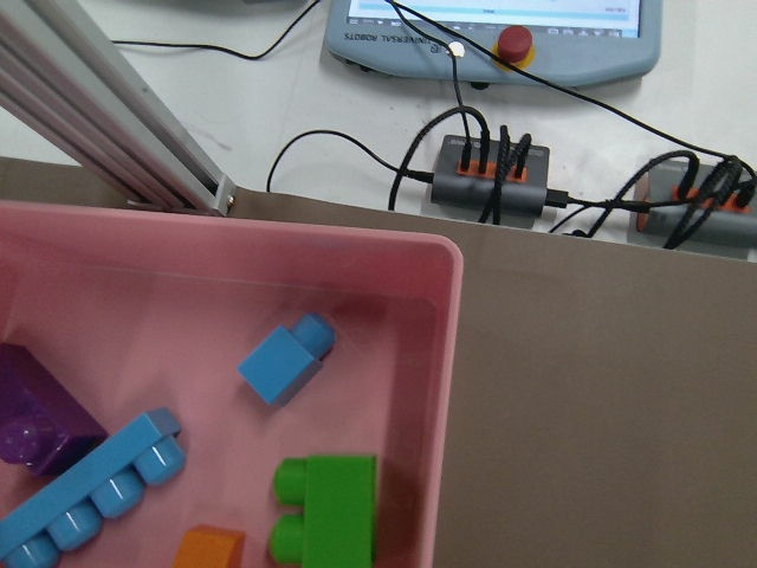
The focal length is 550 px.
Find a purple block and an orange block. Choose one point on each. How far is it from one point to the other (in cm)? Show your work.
Purple block: pixel (49, 431), depth ≈ 31.8 cm
Orange block: pixel (208, 547), depth ≈ 31.0 cm
Offset in the image plane ≈ 11.5 cm
Depth offset = 31.8 − 31.0 = 0.8 cm
Distance = √(offset in the image plane² + depth offset²) = √(11.5² + 0.8²) = 11.5 cm
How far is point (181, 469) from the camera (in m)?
0.35
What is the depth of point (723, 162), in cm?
40.3
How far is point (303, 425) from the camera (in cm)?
34.8
